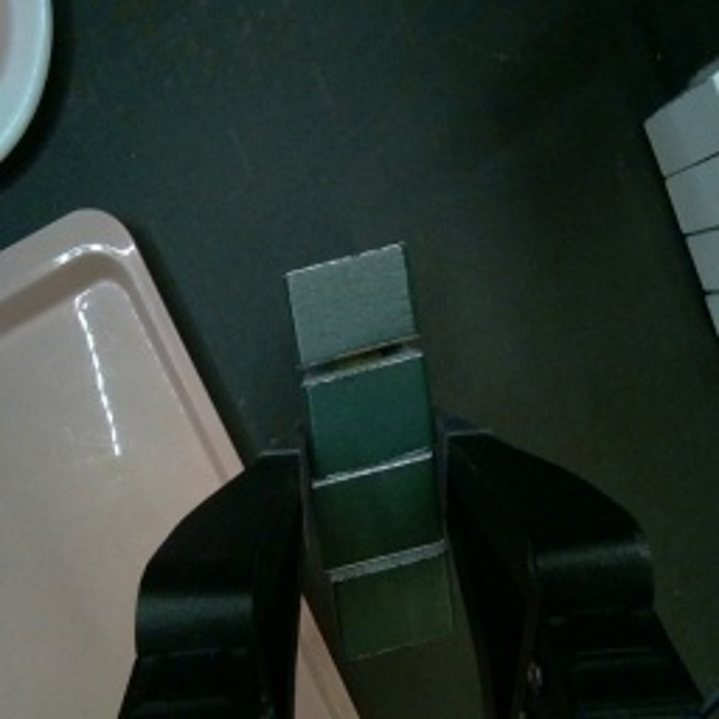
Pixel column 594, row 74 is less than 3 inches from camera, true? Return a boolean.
false
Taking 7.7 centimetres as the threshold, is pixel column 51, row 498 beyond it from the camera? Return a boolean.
true
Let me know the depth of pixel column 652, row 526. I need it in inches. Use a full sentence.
From where the picture was taken, pixel column 652, row 526 is about 7.7 inches away.
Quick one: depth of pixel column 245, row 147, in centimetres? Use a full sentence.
Pixel column 245, row 147 sits 17.8 centimetres from the camera.
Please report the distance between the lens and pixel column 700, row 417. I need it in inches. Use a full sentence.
From the viewpoint of this photo, pixel column 700, row 417 is 7.7 inches away.
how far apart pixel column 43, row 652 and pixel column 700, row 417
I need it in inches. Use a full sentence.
The distance separating pixel column 43, row 652 and pixel column 700, row 417 is roughly 11.5 inches.
